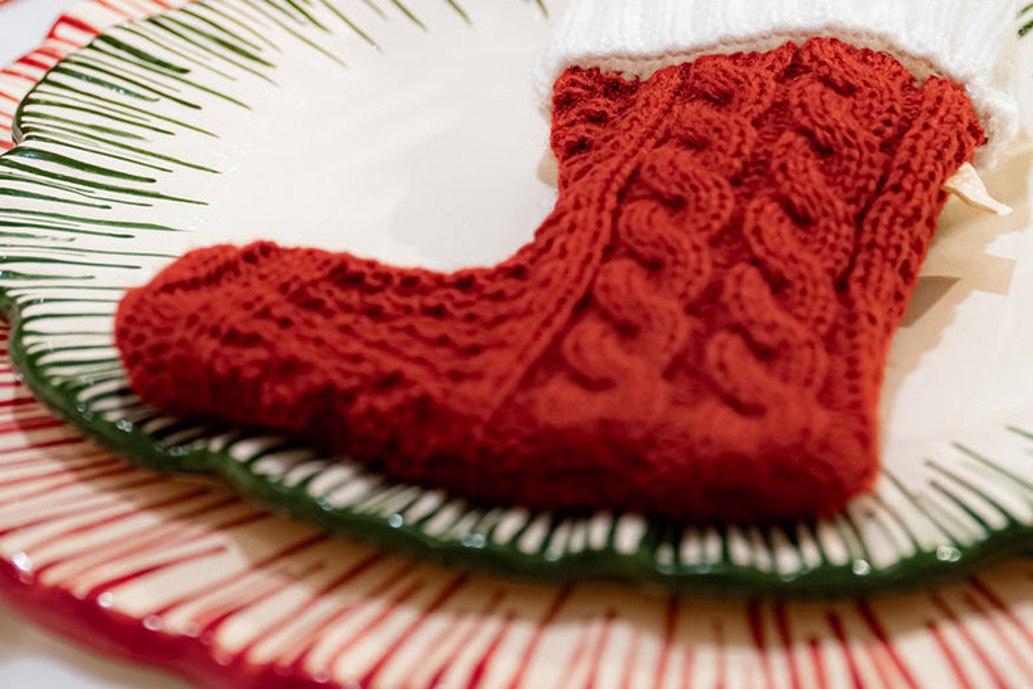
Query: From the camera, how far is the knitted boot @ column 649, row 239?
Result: Approx. 39.0 centimetres.
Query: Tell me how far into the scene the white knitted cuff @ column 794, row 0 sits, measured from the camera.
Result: Approx. 44.5 centimetres.
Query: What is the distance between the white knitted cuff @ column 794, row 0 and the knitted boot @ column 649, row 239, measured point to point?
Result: Approx. 8.1 centimetres.
